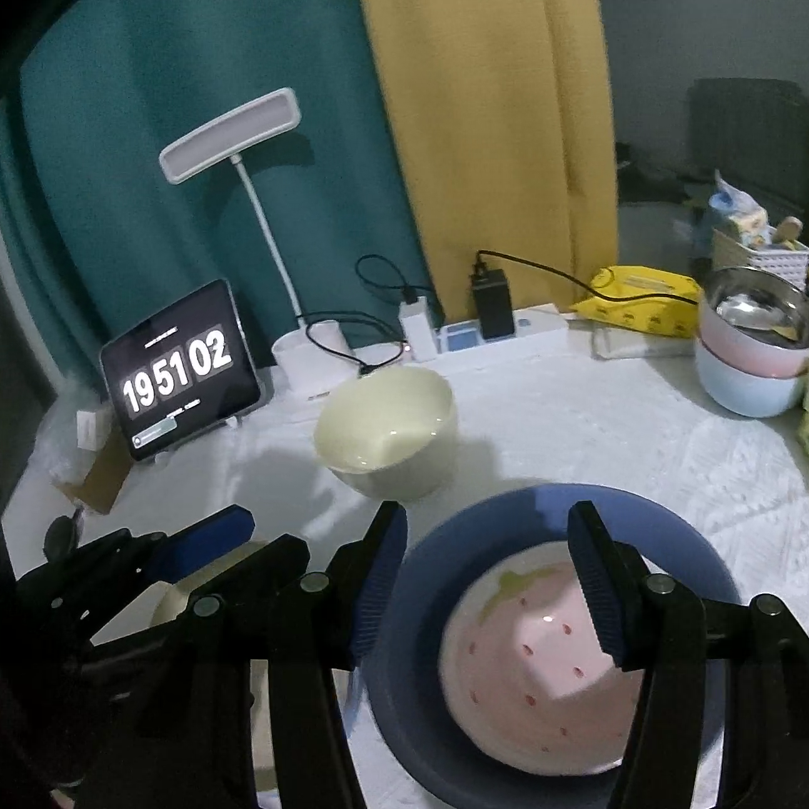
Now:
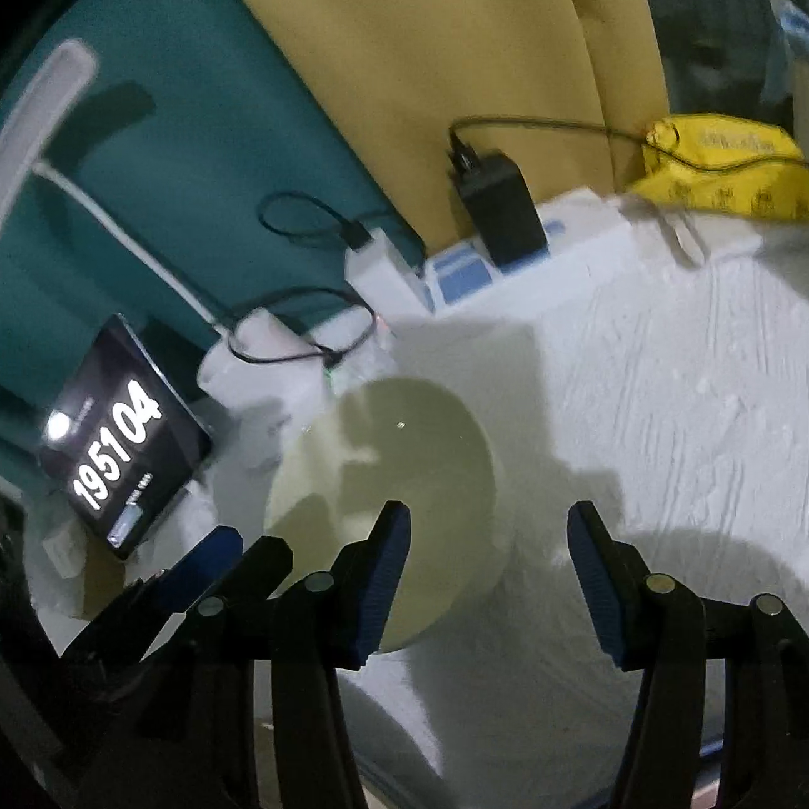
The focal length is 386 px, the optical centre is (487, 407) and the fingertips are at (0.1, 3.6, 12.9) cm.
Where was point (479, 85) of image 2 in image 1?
[500, 229]
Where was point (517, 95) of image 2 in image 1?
[521, 239]
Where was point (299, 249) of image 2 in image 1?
[369, 294]
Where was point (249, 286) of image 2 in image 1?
[330, 303]
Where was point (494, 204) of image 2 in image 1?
[490, 300]
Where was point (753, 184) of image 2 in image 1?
[648, 310]
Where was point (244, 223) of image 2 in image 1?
[344, 263]
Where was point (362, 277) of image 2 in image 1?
[407, 318]
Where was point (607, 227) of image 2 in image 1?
[554, 327]
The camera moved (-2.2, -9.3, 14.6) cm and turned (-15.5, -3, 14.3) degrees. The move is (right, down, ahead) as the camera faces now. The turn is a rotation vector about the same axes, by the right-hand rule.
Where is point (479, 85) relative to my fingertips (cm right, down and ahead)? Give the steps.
In image 1: (500, 229)
Lens distortion: too large to triangulate
Depth by eye ~ 17.0 cm
Right of the camera ~ -0.5 cm
Down from the camera ~ -19.1 cm
From the fingertips = (right, down, depth) - fingertips = (-0.5, -19.1, 17.0) - (0.1, 3.6, 12.9) = (-0.6, -22.7, 4.1) cm
Between the fingers? no
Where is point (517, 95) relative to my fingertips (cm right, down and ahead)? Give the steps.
In image 1: (521, 239)
Lens distortion: too large to triangulate
Depth by eye ~ 18.0 cm
Right of the camera ~ 1.9 cm
Down from the camera ~ -19.3 cm
From the fingertips = (right, down, depth) - fingertips = (1.9, -19.3, 18.0) - (0.1, 3.6, 12.9) = (1.8, -22.9, 5.1) cm
Between the fingers? no
